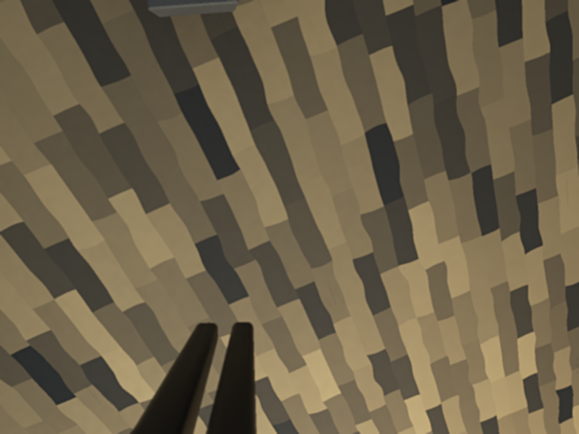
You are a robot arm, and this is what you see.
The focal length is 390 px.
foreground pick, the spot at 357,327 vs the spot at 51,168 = spot at 51,168
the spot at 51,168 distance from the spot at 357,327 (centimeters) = 21
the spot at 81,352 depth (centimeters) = 24
